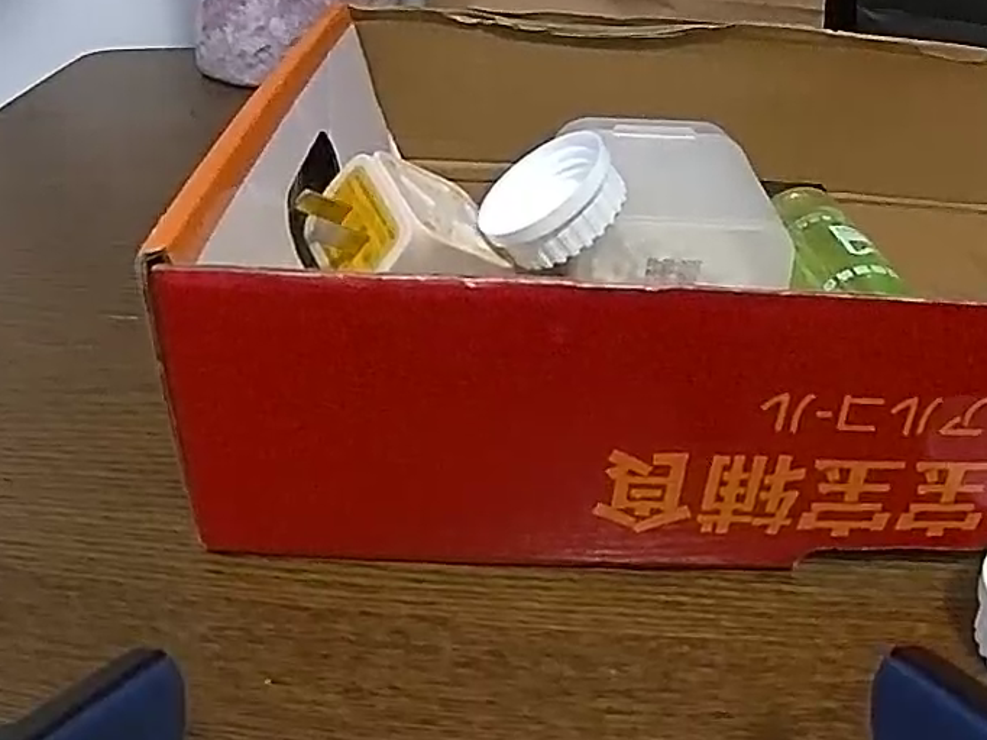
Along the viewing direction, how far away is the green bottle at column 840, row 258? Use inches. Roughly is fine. 12 in
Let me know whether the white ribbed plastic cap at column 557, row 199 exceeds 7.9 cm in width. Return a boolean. false
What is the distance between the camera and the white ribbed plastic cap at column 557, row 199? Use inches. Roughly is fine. 11 in
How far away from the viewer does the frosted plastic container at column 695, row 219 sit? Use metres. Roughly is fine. 0.30 m
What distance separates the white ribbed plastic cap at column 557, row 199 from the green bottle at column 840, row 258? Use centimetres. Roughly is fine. 8 cm
